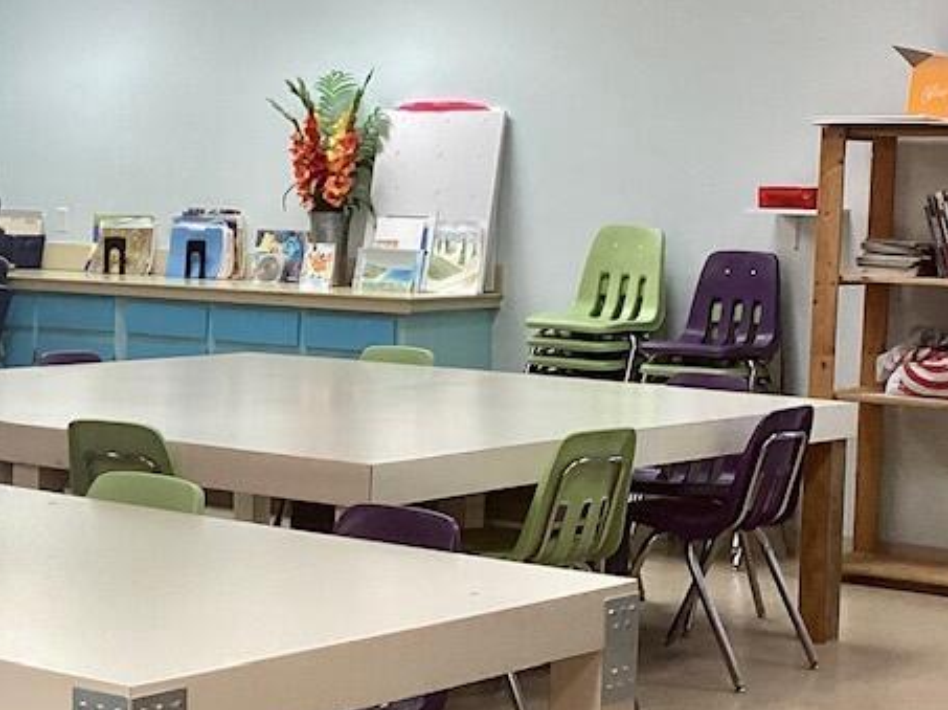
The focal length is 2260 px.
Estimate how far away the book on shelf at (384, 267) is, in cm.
987.5
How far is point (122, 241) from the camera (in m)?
10.812
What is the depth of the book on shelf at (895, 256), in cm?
822.7
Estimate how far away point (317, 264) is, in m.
10.102
